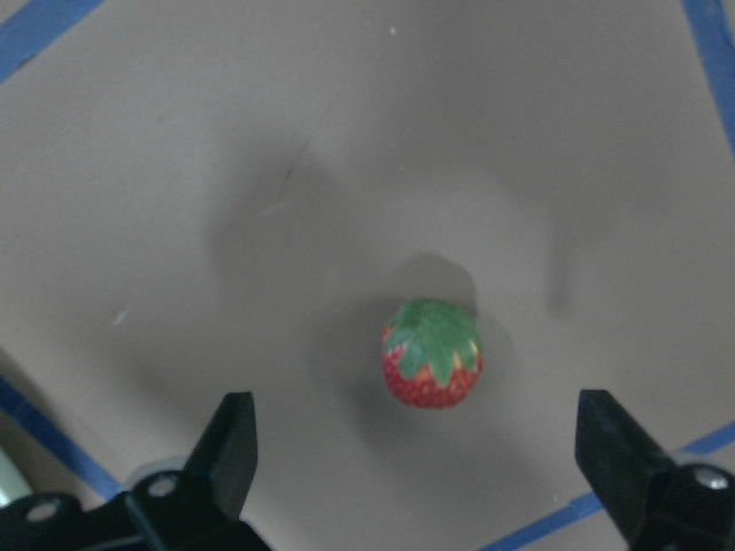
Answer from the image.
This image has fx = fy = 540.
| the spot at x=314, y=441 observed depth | 0.194 meters. |
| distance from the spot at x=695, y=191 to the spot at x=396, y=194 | 0.093 meters. |
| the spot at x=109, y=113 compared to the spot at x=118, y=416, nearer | The spot at x=109, y=113. |
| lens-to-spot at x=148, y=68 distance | 0.142 meters. |
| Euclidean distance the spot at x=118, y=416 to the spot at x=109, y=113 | 0.101 meters. |
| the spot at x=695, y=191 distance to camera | 0.167 meters. |
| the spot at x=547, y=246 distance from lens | 0.170 meters. |
